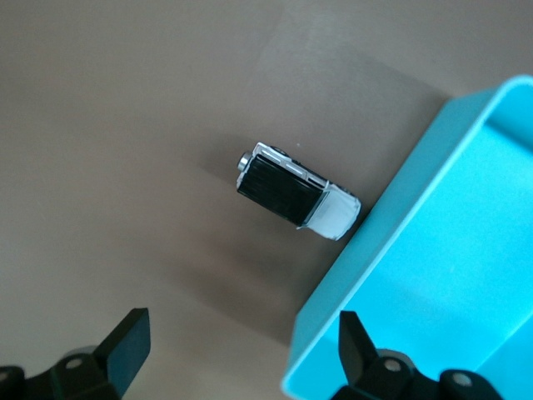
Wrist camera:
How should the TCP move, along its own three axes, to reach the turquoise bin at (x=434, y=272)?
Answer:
0.199 metres right, 0.043 metres down, 0.190 metres forward.
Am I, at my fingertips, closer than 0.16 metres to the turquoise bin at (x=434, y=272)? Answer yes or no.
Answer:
No.
